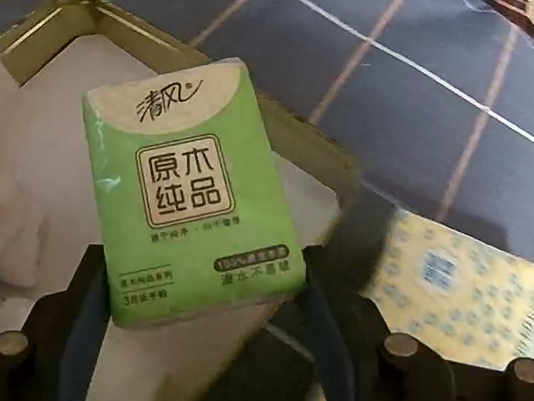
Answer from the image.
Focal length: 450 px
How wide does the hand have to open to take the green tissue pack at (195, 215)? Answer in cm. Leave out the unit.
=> 4.6
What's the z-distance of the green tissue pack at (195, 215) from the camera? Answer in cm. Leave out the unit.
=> 10.9
